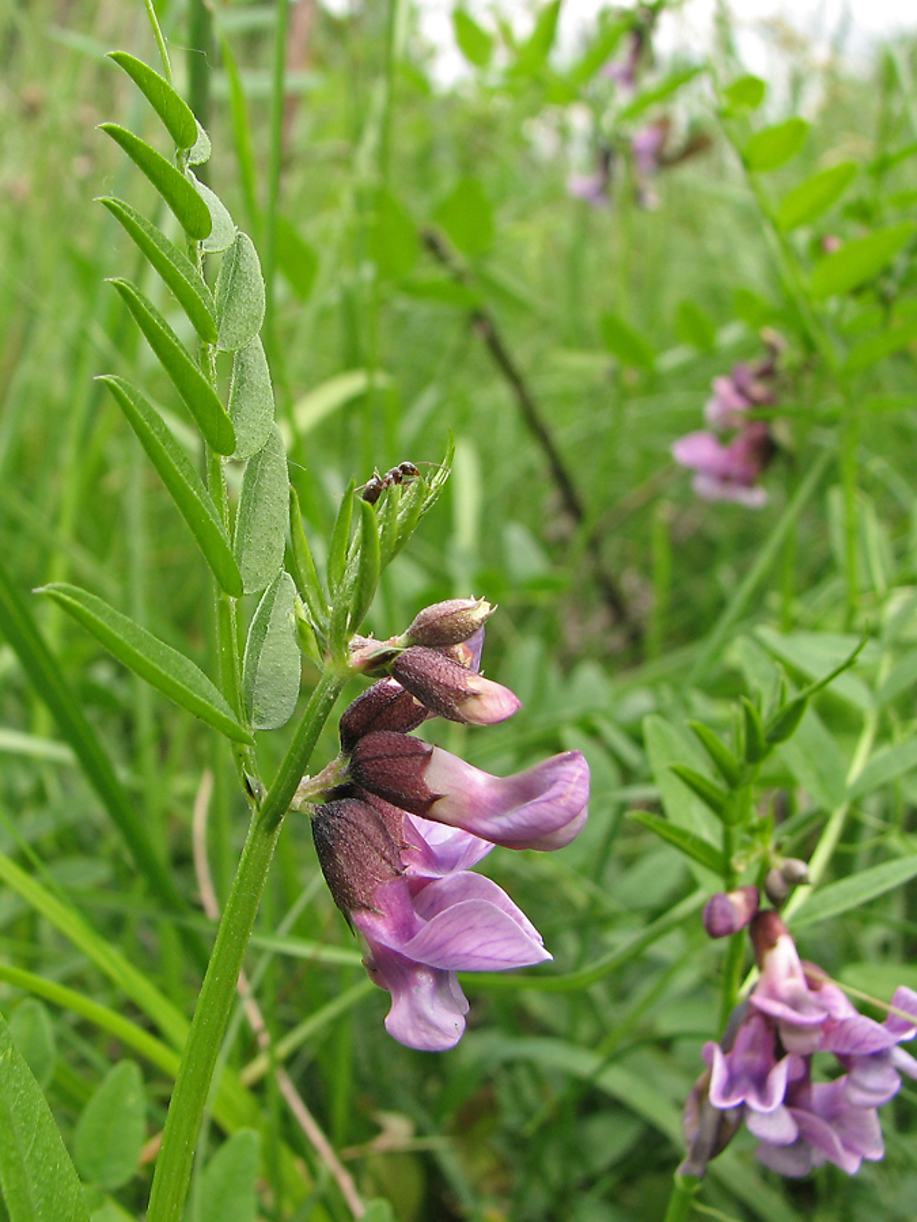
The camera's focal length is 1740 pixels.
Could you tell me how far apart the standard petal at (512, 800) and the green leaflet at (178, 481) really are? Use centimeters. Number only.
2.6
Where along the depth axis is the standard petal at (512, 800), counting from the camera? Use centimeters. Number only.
9.8
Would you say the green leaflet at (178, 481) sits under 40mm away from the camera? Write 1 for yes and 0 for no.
0
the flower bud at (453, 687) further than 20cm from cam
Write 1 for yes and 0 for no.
0
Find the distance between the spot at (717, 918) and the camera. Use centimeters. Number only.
11.6
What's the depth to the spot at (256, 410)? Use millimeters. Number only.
97
